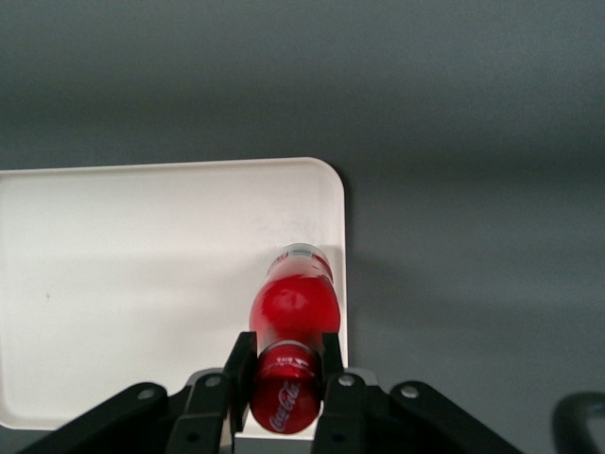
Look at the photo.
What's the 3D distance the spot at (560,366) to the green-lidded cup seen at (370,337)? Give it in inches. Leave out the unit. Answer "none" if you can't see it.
none
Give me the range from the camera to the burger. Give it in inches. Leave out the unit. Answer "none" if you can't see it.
none
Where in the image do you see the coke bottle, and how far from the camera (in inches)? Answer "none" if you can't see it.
(294,306), 7.2 inches
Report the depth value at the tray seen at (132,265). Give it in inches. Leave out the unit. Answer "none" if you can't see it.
14.2
